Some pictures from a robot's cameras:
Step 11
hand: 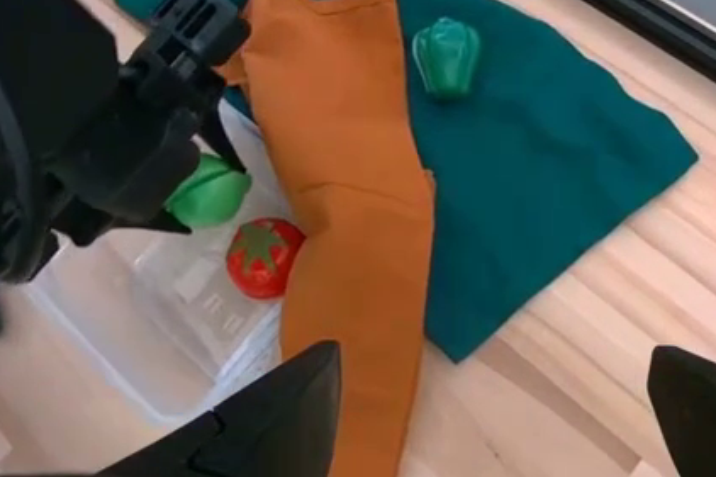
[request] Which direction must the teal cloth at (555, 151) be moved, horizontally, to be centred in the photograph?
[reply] Left.
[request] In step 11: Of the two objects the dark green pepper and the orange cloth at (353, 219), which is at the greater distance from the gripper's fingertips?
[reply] The dark green pepper.
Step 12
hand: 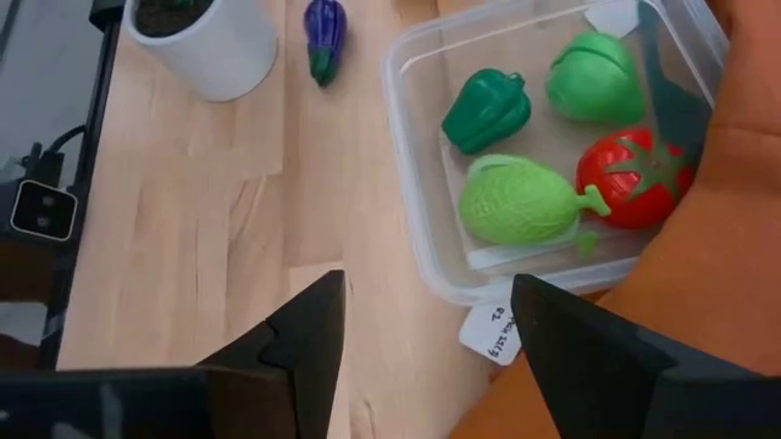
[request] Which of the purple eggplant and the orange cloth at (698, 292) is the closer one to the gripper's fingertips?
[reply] The orange cloth.
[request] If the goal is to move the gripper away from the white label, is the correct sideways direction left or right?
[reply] Left.
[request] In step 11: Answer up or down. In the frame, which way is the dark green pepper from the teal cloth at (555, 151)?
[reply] Up.
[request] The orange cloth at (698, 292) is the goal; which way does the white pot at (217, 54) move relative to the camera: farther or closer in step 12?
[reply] Closer.
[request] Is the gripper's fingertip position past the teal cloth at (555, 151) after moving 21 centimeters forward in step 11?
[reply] Nope.
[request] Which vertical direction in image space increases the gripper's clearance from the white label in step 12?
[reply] Up.
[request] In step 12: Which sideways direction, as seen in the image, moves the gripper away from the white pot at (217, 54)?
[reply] Right.
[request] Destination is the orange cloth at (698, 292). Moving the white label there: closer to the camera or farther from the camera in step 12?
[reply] Closer.
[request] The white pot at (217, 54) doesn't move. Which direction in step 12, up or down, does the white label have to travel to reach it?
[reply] Up.
